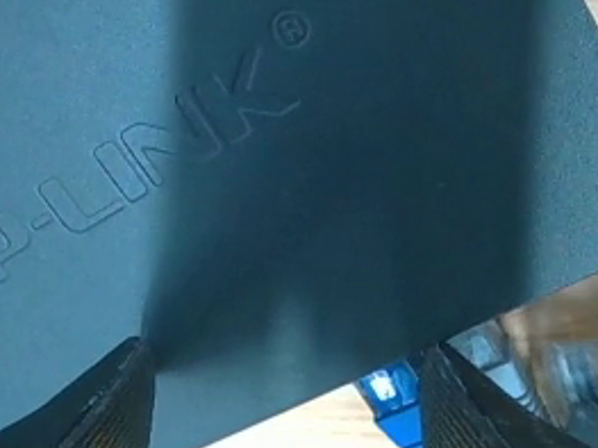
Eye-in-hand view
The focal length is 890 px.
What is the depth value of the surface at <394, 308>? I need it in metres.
0.138
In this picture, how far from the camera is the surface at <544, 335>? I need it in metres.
0.163
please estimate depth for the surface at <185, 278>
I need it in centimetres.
14.3
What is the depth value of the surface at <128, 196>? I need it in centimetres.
14.0
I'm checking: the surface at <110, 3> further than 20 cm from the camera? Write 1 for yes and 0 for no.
0
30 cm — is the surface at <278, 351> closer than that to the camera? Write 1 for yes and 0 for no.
1
